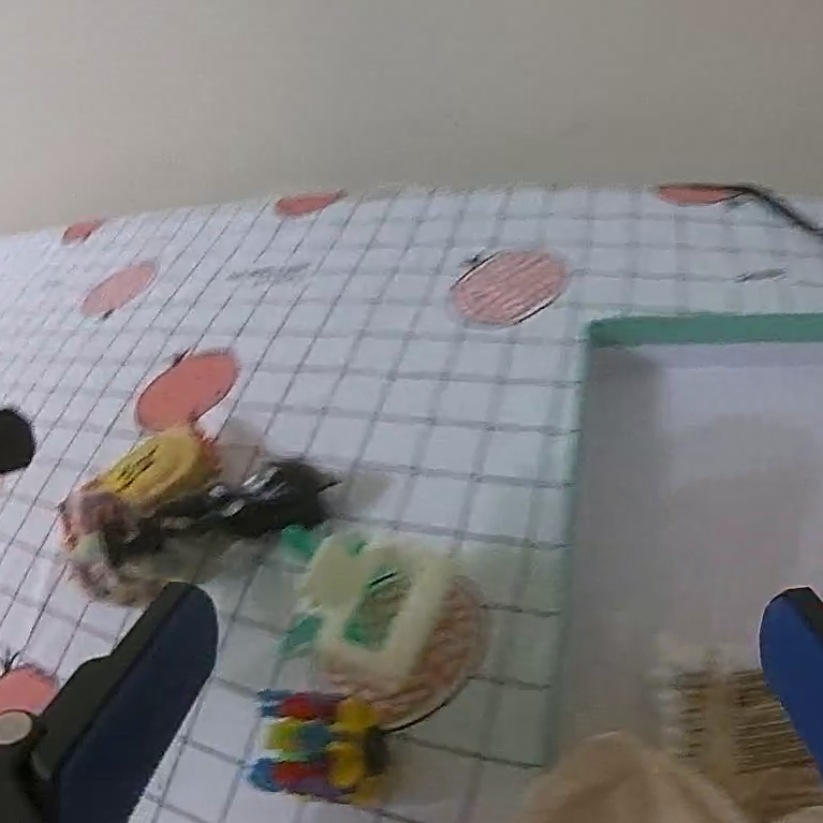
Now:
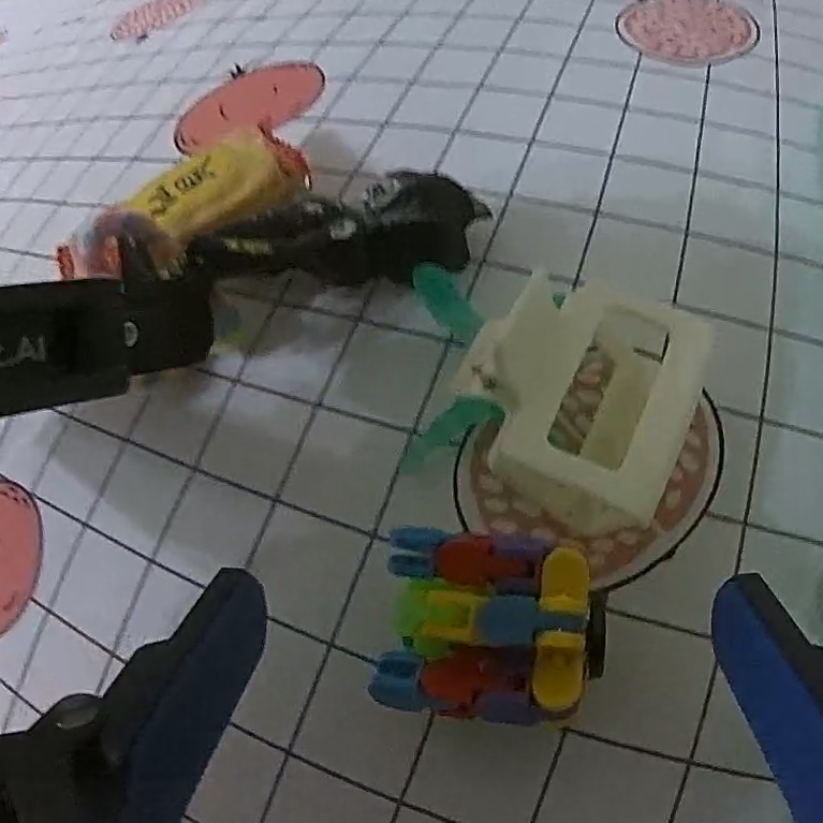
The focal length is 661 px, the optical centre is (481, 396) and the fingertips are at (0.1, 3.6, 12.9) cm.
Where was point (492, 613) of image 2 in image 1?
[304, 735]
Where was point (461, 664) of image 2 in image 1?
[291, 764]
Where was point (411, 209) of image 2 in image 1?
[281, 487]
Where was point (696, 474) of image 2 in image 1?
[468, 650]
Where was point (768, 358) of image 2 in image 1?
[521, 564]
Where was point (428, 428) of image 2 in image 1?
[291, 630]
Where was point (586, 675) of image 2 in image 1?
[366, 772]
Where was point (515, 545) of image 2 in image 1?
[321, 699]
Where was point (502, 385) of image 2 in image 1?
[318, 606]
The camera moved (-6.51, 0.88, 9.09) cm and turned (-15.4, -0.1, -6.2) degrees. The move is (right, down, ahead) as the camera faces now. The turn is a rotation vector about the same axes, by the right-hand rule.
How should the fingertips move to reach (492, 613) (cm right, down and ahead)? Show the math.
Same point in image 1: (304, 735)
Lens distortion: too large to triangulate
Estimated depth ≈ 11.0 cm
Right of the camera ≈ 0.2 cm
Down from the camera ≈ 3.8 cm
Offset = (right, down, depth) − fingertips = (0.2, 3.8, 11.0) − (0.1, 3.6, 12.9) = (0.1, 0.2, -1.9) cm
Between the fingers? yes
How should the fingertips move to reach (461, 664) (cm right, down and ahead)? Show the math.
Same point in image 1: (291, 764)
Lens distortion: too large to triangulate
Estimated depth ≈ 11.3 cm
Right of the camera ≈ -0.4 cm
Down from the camera ≈ 4.9 cm
Offset = (right, down, depth) − fingertips = (-0.4, 4.9, 11.3) − (0.1, 3.6, 12.9) = (-0.5, 1.3, -1.6) cm
Between the fingers? yes
